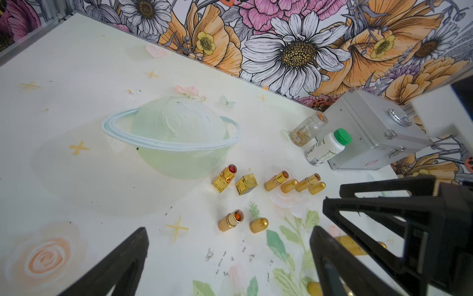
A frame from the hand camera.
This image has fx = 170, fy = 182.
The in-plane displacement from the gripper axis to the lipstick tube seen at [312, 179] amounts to 0.173 m right and 0.136 m down.
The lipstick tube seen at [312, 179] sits 0.311 m from the gripper's fingertips.
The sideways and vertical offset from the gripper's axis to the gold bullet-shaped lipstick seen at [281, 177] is 0.096 m right and 0.110 m down.
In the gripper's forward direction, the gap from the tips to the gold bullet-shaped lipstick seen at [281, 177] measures 0.193 m.
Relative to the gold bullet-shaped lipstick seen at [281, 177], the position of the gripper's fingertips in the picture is lower.
